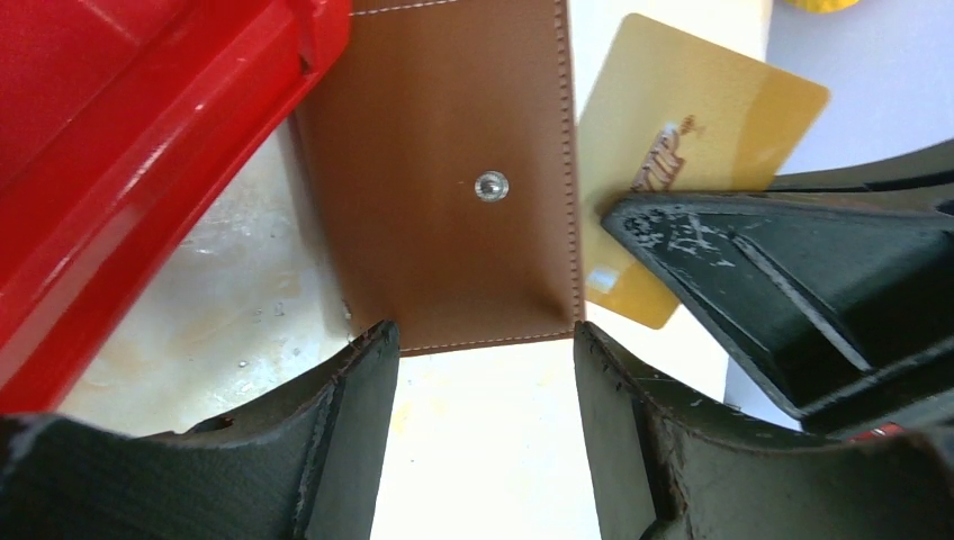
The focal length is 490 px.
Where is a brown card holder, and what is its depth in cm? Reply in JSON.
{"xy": [439, 107], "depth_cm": 12.7}
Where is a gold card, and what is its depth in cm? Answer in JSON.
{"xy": [696, 118], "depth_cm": 12.6}
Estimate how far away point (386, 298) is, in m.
0.15
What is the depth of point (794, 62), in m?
0.58
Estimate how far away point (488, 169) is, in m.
0.13
